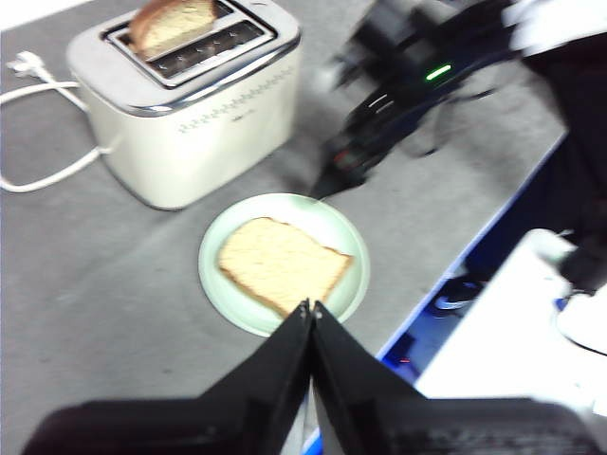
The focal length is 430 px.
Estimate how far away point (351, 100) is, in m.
0.730
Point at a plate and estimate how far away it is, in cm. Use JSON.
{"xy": [317, 218], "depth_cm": 58.2}
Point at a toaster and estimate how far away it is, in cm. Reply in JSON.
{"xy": [184, 118], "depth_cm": 44.1}
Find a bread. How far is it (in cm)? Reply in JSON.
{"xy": [268, 256], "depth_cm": 53.6}
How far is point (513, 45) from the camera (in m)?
0.386
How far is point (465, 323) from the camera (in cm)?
53.0
